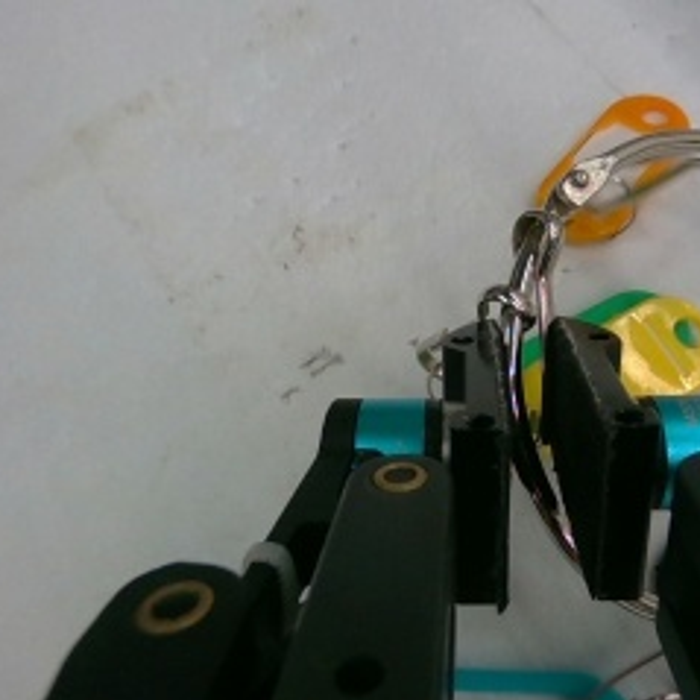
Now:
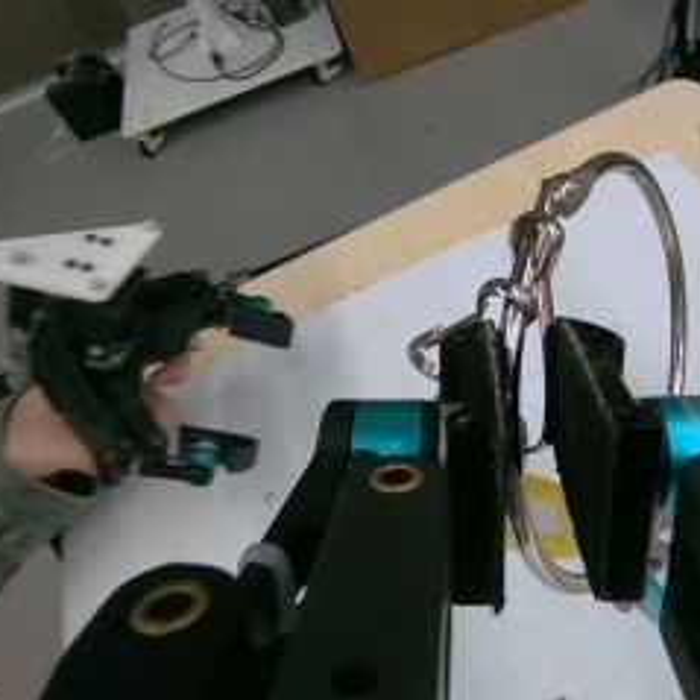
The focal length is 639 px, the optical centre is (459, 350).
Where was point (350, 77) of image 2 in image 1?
out of view
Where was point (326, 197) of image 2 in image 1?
out of view
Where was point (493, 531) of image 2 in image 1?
on the gripper
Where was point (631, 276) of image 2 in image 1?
out of view
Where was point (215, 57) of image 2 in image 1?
out of view
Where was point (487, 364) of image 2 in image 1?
on the gripper
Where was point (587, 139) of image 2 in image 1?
out of view
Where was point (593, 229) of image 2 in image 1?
out of view
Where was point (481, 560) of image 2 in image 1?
on the gripper
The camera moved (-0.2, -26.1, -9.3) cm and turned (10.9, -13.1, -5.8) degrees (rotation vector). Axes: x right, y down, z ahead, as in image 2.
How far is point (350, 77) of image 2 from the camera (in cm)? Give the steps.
Same point in image 1: out of view, so can't triangulate
Depth by eye ≈ 185.6 cm
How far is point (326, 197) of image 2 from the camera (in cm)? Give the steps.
Same point in image 1: out of view, so can't triangulate
Depth by eye ≈ 158.5 cm
